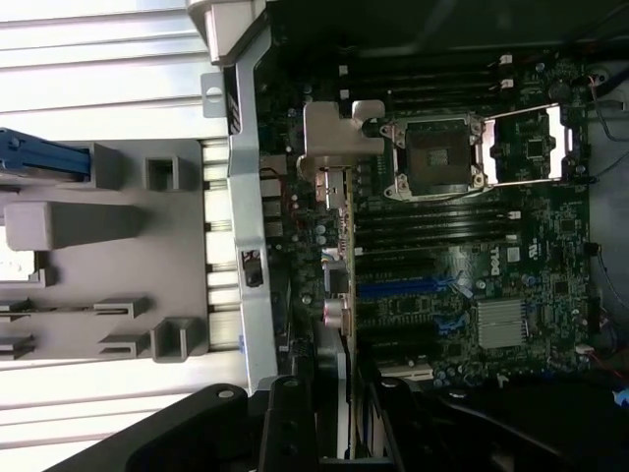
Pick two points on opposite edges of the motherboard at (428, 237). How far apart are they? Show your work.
Physical size ≈ 29.4 cm
Edge pixels: (421, 65), (435, 386)
Size in the image = √((435 - 421)² + (386 - 65)²) = 321 px
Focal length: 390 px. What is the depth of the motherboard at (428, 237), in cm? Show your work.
Distance from the camera = focal length · physical size / size in the image = 390 · 29.4 / 321 = 35.7 cm
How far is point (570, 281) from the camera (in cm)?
36.5
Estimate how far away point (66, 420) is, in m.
0.38
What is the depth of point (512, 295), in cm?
36.4
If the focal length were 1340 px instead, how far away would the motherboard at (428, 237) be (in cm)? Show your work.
Distance from the camera = focal length · physical size / size in the image = 1340 · 29.4 / 321 = 122.7 cm
